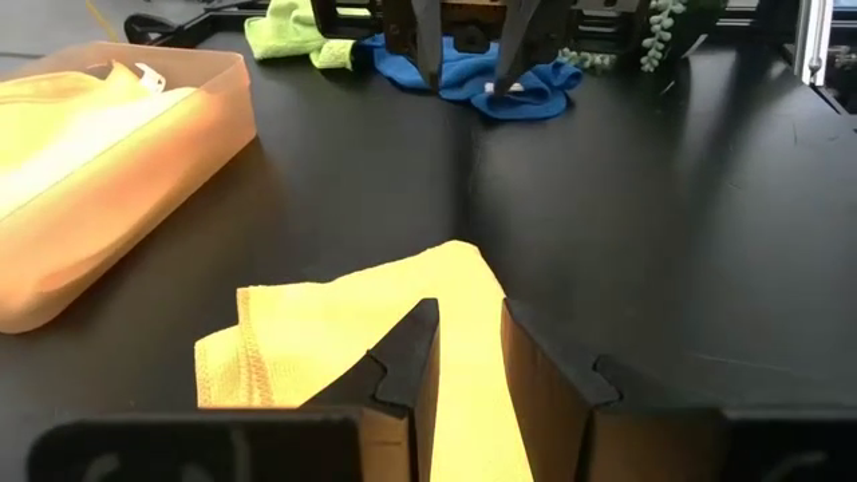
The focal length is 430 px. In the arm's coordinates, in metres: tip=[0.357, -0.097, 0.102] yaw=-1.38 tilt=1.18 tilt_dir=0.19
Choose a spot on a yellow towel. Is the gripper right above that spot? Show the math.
Yellow towel: pixel (311, 323)
Spot straight below the gripper: (457, 473)
Offset right in the picture ≈ -0.076 m
Offset up in the picture ≈ 0.077 m
Picture right, in the arm's axes = (cos(yaw), sin(yaw)) = (cos(-1.38), sin(-1.38)) = (0.190, -0.982)
Picture up, in the arm's axes = (-sin(yaw), cos(yaw)) = (0.982, 0.190)
Move = offset right × picture right + offset up × picture up = -0.076 × (0.190, -0.982) + 0.077 × (0.982, 0.190) = (0.061, 0.089) m
Goal = tip + move = (0.357, -0.097) + (0.061, 0.089) = (0.418, -0.008) m
Length of the move = √(0.061² + 0.089²) = 0.108 m
Lined up (within 0.02 m)? 0.108 ≥ 0.02, so no
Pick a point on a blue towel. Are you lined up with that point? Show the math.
Blue towel: pixel (540, 102)
Spot straight below the gripper: (457, 473)
Offset right in the picture ≈ 0.088 m
Offset up in the picture ≈ 0.315 m
Picture right, in the arm's axes = (cos(yaw), sin(yaw)) = (cos(-1.38), sin(-1.38)) = (0.190, -0.982)
Picture up, in the arm's axes = (-sin(yaw), cos(yaw)) = (0.982, 0.190)
Move = offset right × picture right + offset up × picture up = 0.088 × (0.190, -0.982) + 0.315 × (0.982, 0.190) = (0.326, -0.027) m
Goal = tip + move = (0.357, -0.097) + (0.326, -0.027) = (0.683, -0.124) m
Length of the move = √(0.326² + (-0.027)²) = 0.327 m
Lined up (within 0.02 m)? 0.327 ≥ 0.02, so no
